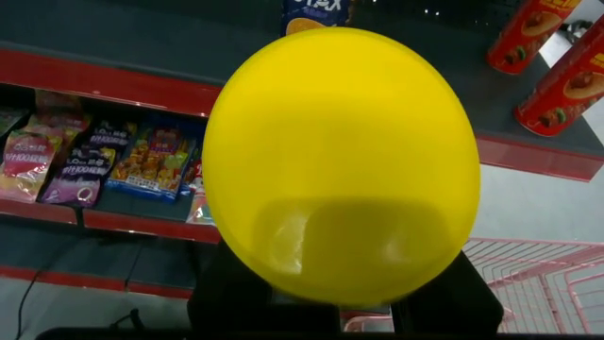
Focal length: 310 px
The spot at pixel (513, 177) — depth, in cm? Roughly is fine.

160

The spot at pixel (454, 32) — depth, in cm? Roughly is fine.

57

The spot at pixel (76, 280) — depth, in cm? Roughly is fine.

100

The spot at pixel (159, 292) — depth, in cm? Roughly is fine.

101

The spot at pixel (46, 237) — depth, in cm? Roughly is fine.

103

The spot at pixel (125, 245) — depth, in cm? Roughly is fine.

104

